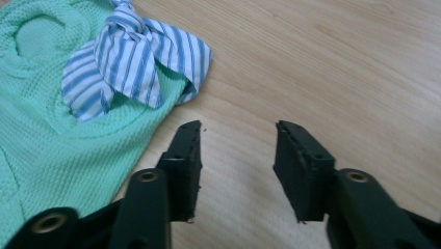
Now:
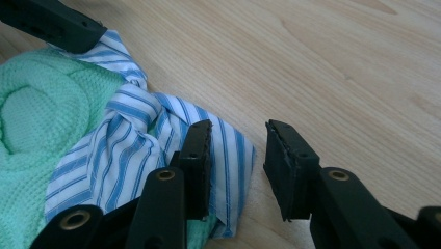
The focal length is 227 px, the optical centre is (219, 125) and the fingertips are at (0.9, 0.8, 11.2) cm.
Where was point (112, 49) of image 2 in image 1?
out of view
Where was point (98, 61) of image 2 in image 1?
out of view
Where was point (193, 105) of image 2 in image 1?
[169, 25]
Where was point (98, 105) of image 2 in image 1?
[96, 26]
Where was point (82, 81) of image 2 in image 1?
[82, 10]
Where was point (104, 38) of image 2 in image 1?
out of view
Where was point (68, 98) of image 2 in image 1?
[72, 18]
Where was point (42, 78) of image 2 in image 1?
[51, 5]
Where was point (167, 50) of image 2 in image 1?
out of view
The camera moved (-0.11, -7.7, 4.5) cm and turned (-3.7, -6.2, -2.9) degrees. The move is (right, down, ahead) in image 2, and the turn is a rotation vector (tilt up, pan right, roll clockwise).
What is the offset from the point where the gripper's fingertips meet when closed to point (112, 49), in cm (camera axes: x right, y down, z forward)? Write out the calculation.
Same point in image 1: out of view, so can't triangulate
Depth by eye: about 13.6 cm
Right of the camera = (x - centre x) * depth / focal length = (112 - 219) * 13.6 / 227 = -6.4 cm
Down from the camera = (y - centre y) * depth / focal length = (49 - 125) * 13.6 / 227 = -4.6 cm
Offset = (right, down, depth) - fingertips = (-6.4, -4.6, 13.6) - (0.9, 0.8, 11.2) = (-7.3, -5.4, 2.4) cm
Between the fingers? no
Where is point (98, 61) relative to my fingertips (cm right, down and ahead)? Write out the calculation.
Same point in image 1: out of view, so can't triangulate
Depth by eye: about 13.1 cm
Right of the camera = (x - centre x) * depth / focal length = (98 - 219) * 13.1 / 227 = -7.0 cm
Down from the camera = (y - centre y) * depth / focal length = (61 - 125) * 13.1 / 227 = -3.7 cm
Offset = (right, down, depth) - fingertips = (-7.0, -3.7, 13.1) - (0.9, 0.8, 11.2) = (-7.9, -4.5, 1.9) cm
Between the fingers? no
